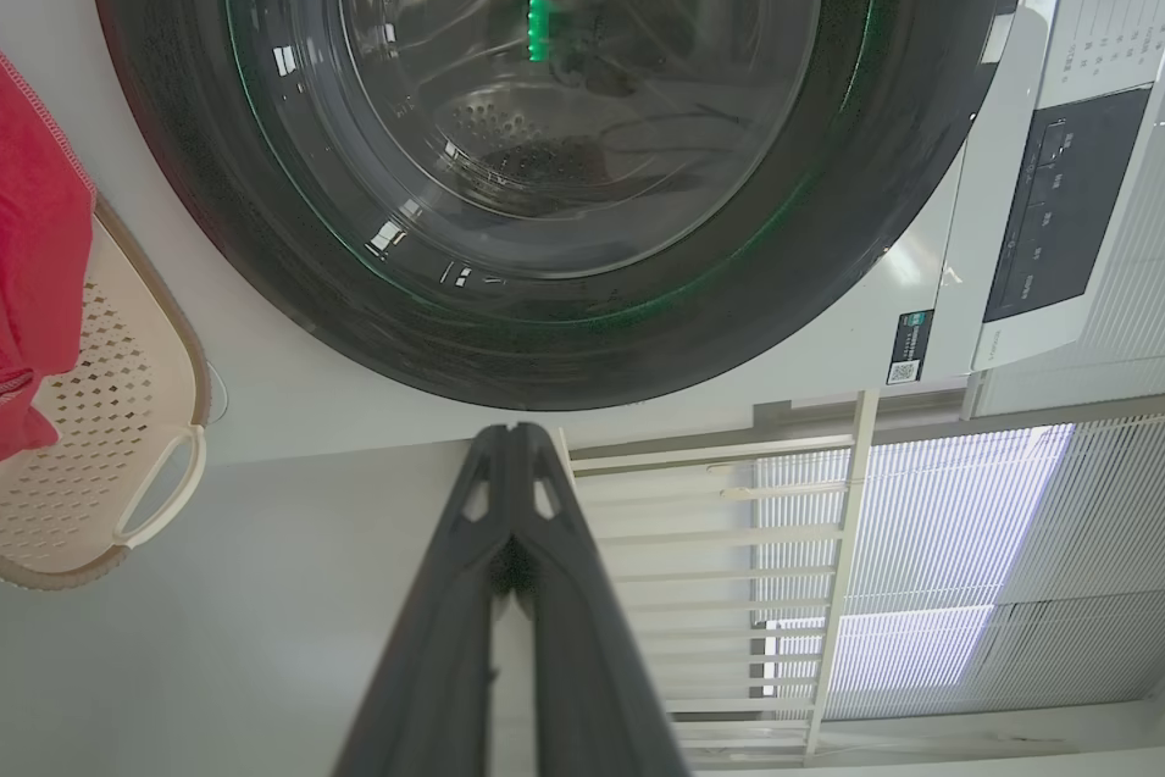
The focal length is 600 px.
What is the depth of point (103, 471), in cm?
43.4
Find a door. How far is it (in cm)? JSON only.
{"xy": [511, 321], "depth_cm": 42.5}
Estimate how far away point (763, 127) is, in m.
0.366
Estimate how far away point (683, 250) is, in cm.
39.6
